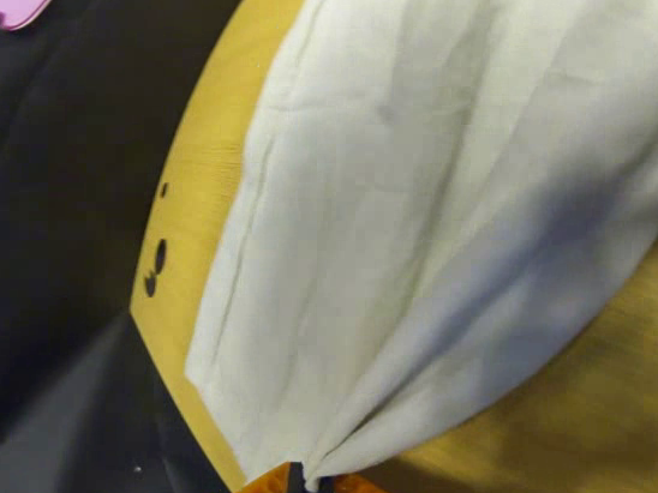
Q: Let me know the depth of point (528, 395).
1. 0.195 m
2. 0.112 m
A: 2. 0.112 m
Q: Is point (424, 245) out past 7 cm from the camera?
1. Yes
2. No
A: 1. Yes
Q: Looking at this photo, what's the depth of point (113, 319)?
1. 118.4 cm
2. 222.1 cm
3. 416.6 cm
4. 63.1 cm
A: 4. 63.1 cm
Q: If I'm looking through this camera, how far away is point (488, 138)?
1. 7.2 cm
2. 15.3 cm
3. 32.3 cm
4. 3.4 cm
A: 2. 15.3 cm
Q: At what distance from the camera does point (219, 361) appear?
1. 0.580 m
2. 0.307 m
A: 2. 0.307 m
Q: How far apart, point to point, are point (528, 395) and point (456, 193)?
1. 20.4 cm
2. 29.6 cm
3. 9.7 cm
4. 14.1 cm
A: 3. 9.7 cm
